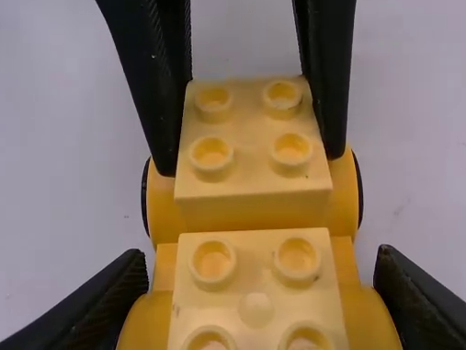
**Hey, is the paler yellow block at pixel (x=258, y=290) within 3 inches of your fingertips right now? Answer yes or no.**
yes

